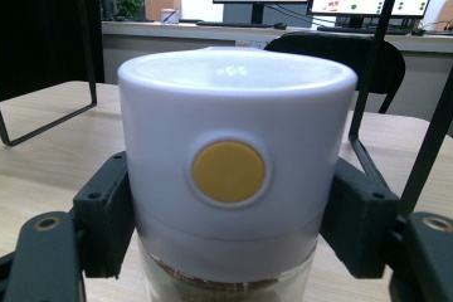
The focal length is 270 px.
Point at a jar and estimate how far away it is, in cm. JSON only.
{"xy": [228, 126], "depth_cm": 5.3}
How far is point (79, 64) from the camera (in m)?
1.539
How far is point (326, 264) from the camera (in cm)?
20.3
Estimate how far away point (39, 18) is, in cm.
138.8
